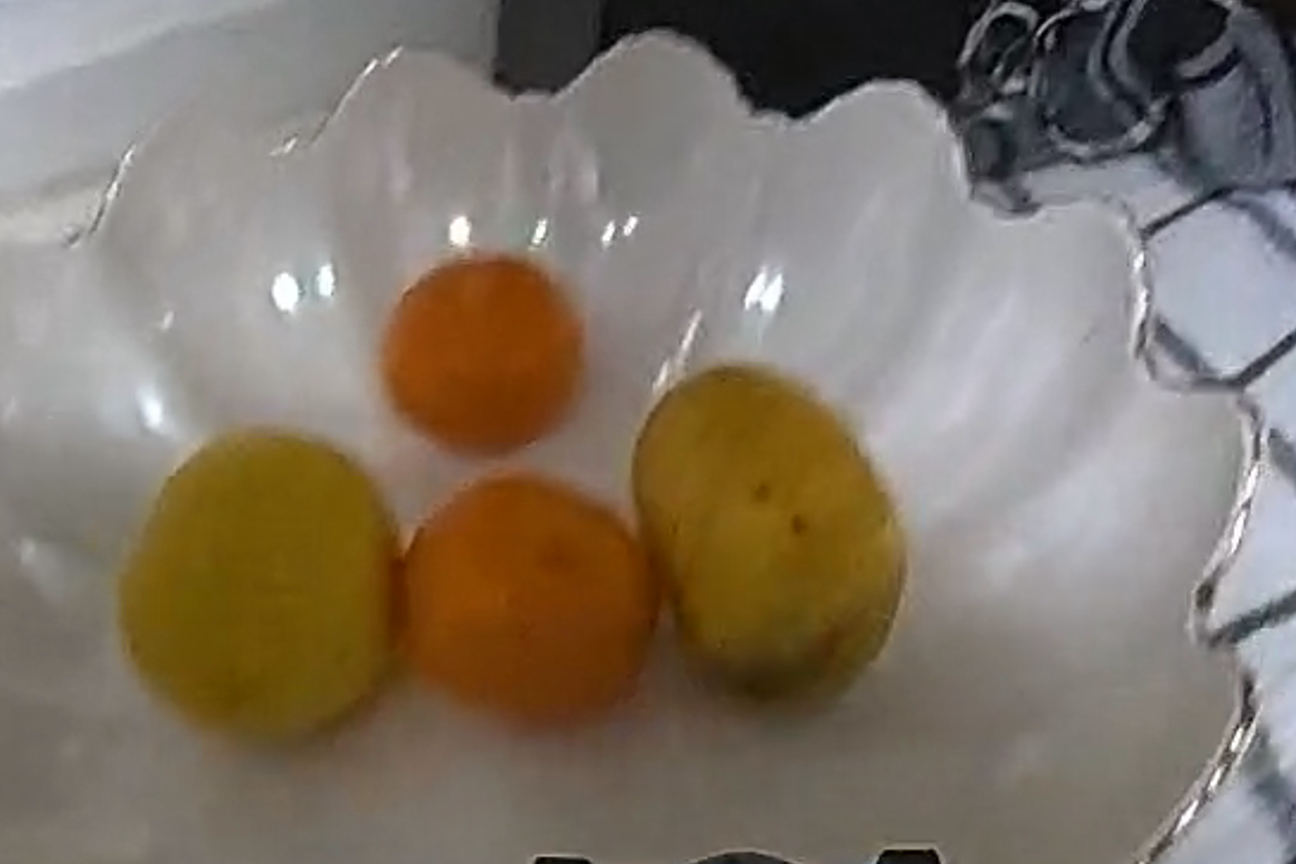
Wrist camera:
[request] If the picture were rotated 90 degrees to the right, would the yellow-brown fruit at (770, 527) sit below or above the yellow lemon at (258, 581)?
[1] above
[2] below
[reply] [2] below
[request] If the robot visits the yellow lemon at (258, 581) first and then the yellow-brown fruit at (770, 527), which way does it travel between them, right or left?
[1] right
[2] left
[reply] [1] right
